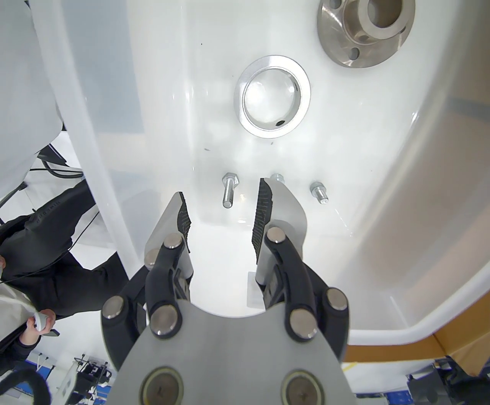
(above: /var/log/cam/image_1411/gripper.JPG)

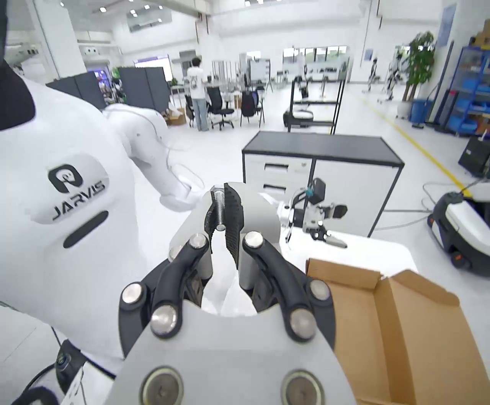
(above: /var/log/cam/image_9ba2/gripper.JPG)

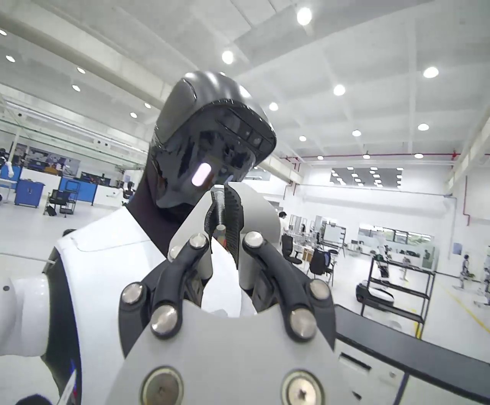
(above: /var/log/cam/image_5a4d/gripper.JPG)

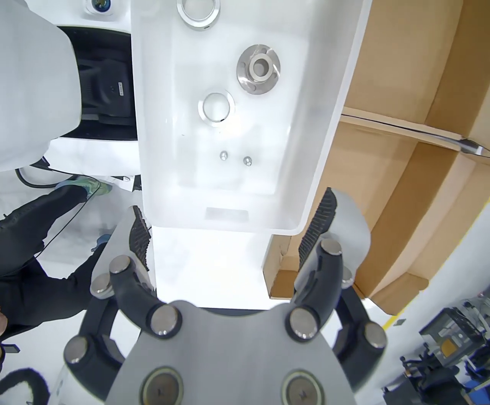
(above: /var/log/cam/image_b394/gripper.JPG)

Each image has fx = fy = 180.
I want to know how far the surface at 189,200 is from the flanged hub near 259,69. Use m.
Estimated: 0.211m.
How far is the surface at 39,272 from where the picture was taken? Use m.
The depth is 0.788m.
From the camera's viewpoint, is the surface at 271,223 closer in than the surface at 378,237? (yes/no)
yes
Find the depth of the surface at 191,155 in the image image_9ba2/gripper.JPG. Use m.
Roughly 3.014m from the viewpoint.
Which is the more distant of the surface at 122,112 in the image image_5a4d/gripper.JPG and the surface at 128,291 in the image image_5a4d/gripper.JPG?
Farther: the surface at 122,112 in the image image_5a4d/gripper.JPG
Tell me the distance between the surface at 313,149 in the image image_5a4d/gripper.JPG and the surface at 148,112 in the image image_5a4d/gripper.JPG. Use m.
I get 5.688m.
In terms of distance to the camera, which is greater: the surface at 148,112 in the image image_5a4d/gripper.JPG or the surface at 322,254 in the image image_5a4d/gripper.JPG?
My answer is the surface at 148,112 in the image image_5a4d/gripper.JPG.
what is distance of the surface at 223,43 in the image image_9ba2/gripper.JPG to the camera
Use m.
It's roughly 5.396m from the lens.
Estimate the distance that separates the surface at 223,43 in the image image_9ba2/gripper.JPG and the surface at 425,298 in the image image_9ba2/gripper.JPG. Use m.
The distance is about 7.010m.
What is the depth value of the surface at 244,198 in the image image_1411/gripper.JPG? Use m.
It's roughly 0.181m from the lens.
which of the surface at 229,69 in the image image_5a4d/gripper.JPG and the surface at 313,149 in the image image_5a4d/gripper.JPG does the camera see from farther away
The more distant is the surface at 313,149 in the image image_5a4d/gripper.JPG.
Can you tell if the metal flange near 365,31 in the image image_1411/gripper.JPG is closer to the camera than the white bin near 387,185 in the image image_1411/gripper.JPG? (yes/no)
yes
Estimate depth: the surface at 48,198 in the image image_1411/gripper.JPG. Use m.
Estimated at 1.132m.
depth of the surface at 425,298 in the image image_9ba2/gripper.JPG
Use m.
0.491m from the camera.
